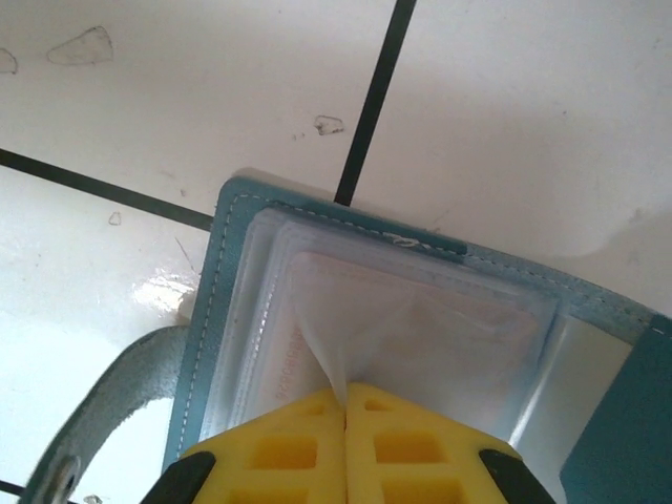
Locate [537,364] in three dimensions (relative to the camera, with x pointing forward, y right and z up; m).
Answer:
(0.095, 0.047, -0.025)

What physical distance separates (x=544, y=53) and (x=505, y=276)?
48mm

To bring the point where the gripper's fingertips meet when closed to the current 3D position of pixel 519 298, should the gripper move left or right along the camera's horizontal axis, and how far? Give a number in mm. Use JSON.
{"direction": "right", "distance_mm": 39}

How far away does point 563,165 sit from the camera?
0.09 m

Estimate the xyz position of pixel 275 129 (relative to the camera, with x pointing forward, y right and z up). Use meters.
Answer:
(0.093, -0.013, 0.028)

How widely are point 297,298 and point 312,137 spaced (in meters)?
0.04

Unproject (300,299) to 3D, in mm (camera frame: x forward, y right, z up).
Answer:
(94, -8, -10)

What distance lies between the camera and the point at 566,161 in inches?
3.57

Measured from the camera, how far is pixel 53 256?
0.345ft

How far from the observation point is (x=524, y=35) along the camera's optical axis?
0.278 ft

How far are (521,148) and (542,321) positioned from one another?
0.04m

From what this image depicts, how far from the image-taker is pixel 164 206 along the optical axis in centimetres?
10.0

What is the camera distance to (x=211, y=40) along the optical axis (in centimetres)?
8.9

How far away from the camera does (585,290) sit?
9.5 centimetres

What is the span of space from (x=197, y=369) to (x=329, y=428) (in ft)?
0.16

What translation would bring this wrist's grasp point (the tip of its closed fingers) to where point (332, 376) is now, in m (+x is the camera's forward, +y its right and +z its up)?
(-0.001, -0.003, 0.008)

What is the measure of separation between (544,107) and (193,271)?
3.51 inches

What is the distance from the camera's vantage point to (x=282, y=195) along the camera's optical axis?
0.315 ft

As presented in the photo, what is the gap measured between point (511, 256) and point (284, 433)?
63 mm

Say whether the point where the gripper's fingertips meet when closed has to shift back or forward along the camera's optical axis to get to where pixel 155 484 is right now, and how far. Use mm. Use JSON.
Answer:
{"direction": "back", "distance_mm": 36}

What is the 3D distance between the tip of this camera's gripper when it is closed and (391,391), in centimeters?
1.2

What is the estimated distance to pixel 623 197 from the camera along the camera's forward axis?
0.09 metres
